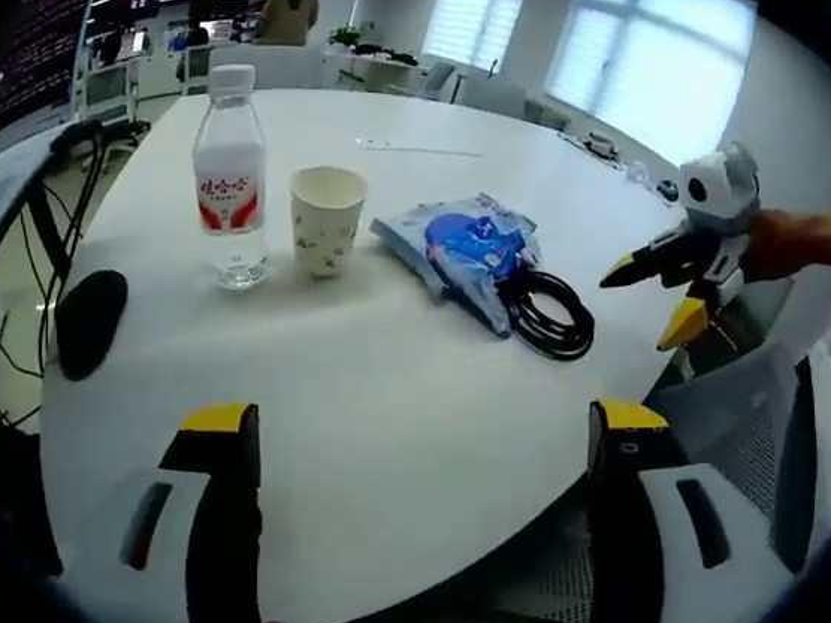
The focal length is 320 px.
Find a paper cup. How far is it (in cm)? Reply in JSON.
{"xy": [328, 220], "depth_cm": 22.3}
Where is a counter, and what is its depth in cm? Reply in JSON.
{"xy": [386, 393], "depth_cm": 20.2}
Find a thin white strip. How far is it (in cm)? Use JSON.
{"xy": [419, 147], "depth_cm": 61.6}
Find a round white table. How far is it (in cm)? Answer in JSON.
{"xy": [386, 362], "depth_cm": 22.2}
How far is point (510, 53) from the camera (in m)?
2.775
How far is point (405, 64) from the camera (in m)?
2.842
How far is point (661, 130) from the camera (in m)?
1.811
